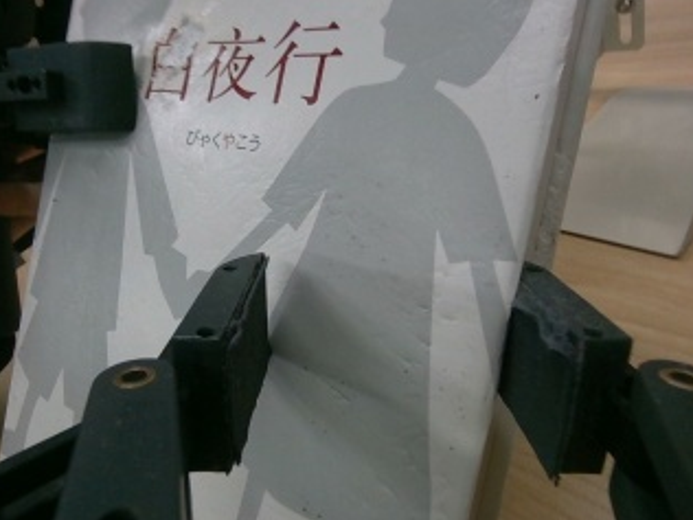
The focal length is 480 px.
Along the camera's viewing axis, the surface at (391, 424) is 9.3 cm out.
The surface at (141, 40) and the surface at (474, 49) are 10.2 cm apart.
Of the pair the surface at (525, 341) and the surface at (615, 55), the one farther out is the surface at (615, 55).
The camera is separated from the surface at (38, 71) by 12.5 cm.
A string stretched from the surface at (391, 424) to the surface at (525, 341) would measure 3.0 cm.
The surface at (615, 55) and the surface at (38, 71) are 35.0 cm apart.
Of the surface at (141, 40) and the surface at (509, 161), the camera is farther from the surface at (141, 40).
